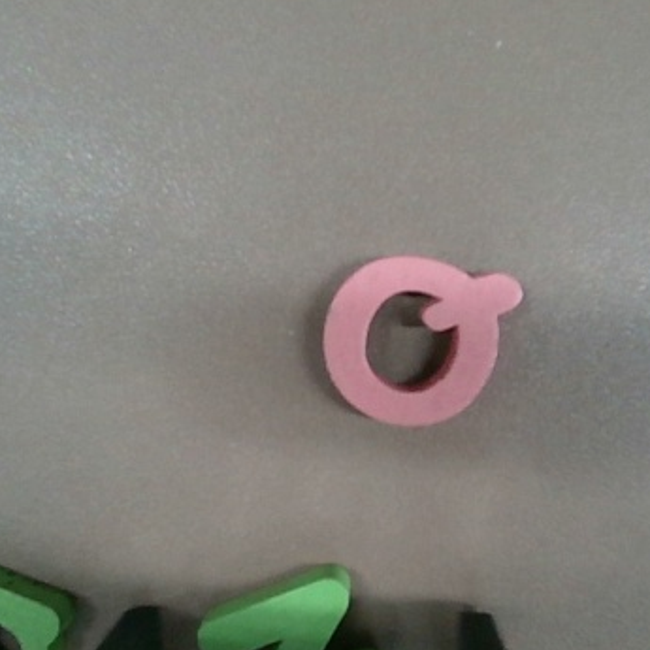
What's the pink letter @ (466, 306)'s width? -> 3.2 cm
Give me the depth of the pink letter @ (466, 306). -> 13.7 cm
